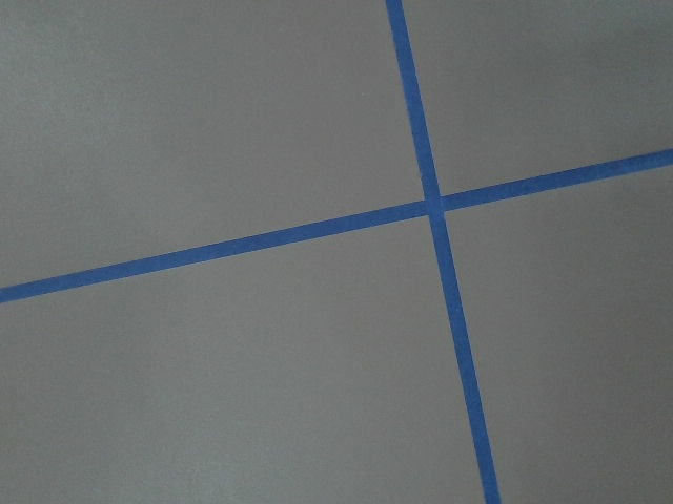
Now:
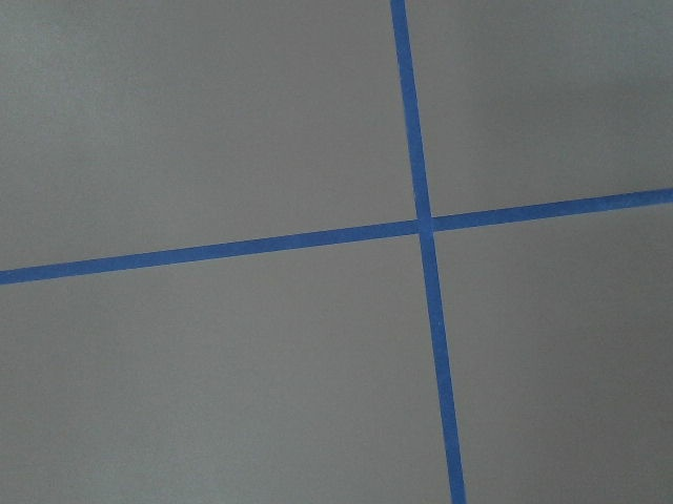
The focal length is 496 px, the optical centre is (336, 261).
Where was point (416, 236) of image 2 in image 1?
[426, 218]
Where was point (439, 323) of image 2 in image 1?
[457, 309]
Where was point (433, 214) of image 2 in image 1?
[442, 193]
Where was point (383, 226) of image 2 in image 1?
[389, 210]
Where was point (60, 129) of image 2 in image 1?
[38, 135]
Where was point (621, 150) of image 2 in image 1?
[643, 106]
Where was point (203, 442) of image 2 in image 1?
[218, 452]
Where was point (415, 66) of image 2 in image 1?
[411, 34]
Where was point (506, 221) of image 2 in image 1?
[521, 193]
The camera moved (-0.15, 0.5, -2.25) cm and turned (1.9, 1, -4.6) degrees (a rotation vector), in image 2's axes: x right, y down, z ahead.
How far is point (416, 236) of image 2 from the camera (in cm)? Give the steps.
Match in image 1: (426, 218)
Lens distortion: small
Without the rotation = (426, 218) rotated by (-1.9, -1, 4.6) degrees = (419, 242)
Disparity in y = 242 - 236 = 6 px, too small to triangulate
Depth by eye ~ 34.8 cm
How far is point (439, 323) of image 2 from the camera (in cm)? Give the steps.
Match in image 1: (457, 309)
Lens distortion: small
Without the rotation = (457, 309) rotated by (-1.9, -1, 4.6) degrees = (443, 335)
Disparity in y = 335 - 323 = 12 px
Pixels from centre = 335 - 261 = 74 px
Depth = (focal length * move down - pixels from centre * move ahead) / disparity = (496 * 0.5 - 74 * (-2.25)) / 12 = (248 - (-166.5)) / 12 = 414.5 / 12 = 34.5 cm
